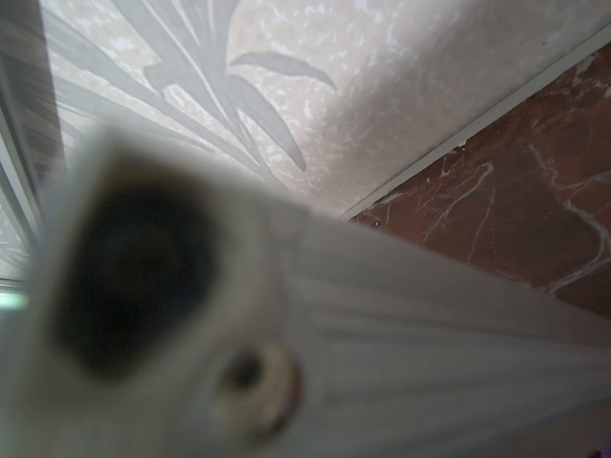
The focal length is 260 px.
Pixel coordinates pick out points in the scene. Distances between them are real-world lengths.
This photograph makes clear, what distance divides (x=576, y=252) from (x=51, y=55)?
0.433 metres

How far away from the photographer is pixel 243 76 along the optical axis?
244 mm

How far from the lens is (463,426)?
7.9 centimetres

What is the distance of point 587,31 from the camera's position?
199 millimetres

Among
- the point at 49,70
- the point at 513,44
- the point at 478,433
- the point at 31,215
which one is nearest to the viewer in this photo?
the point at 478,433

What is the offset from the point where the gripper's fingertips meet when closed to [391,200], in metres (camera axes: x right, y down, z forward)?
(0.102, -0.084, 0.221)

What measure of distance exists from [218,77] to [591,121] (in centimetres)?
29.9

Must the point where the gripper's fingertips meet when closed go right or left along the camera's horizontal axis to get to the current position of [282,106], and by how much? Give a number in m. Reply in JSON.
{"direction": "left", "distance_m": 0.029}

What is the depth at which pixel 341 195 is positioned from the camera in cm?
39.2

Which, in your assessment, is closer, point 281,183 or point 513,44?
point 513,44

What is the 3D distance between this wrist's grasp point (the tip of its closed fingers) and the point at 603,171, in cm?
22.2

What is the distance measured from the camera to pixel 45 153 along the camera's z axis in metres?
0.328

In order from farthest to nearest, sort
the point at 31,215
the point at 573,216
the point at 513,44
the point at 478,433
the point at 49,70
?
the point at 31,215 → the point at 49,70 → the point at 513,44 → the point at 573,216 → the point at 478,433

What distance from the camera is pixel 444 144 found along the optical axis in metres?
0.285

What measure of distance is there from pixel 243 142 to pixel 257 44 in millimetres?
109

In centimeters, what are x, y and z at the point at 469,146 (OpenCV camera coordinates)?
(16.2, -7.6, 24.5)

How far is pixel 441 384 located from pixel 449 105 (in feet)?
0.820

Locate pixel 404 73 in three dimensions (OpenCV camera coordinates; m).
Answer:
(0.093, -0.135, 0.236)

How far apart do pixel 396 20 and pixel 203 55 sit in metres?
0.164

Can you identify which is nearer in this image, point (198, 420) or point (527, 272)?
point (198, 420)

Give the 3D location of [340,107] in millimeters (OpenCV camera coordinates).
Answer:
(37, -118, 268)

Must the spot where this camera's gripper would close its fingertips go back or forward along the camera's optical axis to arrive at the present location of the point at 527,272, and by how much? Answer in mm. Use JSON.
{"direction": "forward", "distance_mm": 88}

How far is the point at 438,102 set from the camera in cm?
25.8

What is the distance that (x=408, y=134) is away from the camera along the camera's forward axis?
11.54 inches

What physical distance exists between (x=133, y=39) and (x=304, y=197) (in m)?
0.247

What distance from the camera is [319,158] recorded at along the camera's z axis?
32.9 cm

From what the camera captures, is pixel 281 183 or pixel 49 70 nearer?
pixel 49 70
